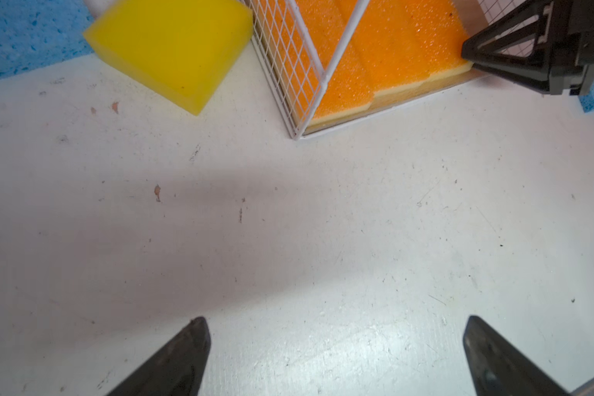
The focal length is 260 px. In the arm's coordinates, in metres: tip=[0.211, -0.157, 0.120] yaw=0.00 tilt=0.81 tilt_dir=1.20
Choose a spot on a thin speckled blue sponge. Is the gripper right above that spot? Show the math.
Thin speckled blue sponge: at (28, 29)
Going straight down, the gripper lands at: (280, 299)
Offset right in the image: about -0.168 m
Offset up in the image: about 0.156 m
Image right, in the arm's axes = (cos(yaw), sin(yaw)) = (cos(0.00), sin(0.00)) = (1.000, 0.000)
Image up, in the arm's axes = (-sin(yaw), cos(yaw)) = (0.000, 1.000)
Move = offset right * image right + offset up * image up = -0.168 * (1.000, 0.000) + 0.156 * (0.000, 1.000) = (-0.168, 0.156) m
Target = tip + move = (0.211, -0.157) + (-0.168, 0.156) = (0.043, -0.001) m
Distance to move = sqrt((-0.168)^2 + 0.156^2) = 0.229 m
Lined up (within 0.02 m)? 0.229 >= 0.02, so no
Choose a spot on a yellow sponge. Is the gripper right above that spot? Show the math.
Yellow sponge: at (172, 34)
Going straight down, the gripper lands at: (280, 299)
Offset right in the image: about -0.089 m
Offset up in the image: about 0.167 m
Image right, in the arm's axes = (cos(yaw), sin(yaw)) = (cos(0.00), sin(0.00)) = (1.000, 0.000)
Image up, in the arm's axes = (-sin(yaw), cos(yaw)) = (0.000, 1.000)
Move = offset right * image right + offset up * image up = -0.089 * (1.000, 0.000) + 0.167 * (0.000, 1.000) = (-0.089, 0.167) m
Target = tip + move = (0.211, -0.157) + (-0.089, 0.167) = (0.122, 0.010) m
Distance to move = sqrt((-0.089)^2 + 0.167^2) = 0.189 m
Lined up (within 0.02 m)? 0.189 >= 0.02, so no
